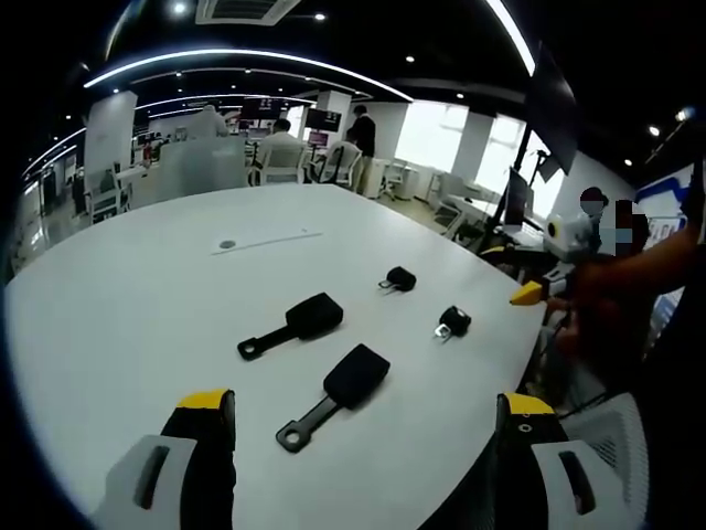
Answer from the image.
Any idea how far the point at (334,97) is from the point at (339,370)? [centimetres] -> 650.0 centimetres
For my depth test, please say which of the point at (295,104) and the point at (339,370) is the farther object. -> The point at (295,104) is further away.
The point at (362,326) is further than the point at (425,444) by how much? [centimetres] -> About 14.2 centimetres further away.
